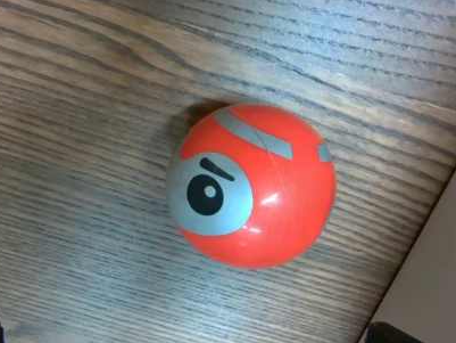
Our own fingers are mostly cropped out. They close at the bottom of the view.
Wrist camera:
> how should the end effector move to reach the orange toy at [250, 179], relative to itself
0.8 inches to the right, 1.2 inches up, 1.1 inches forward
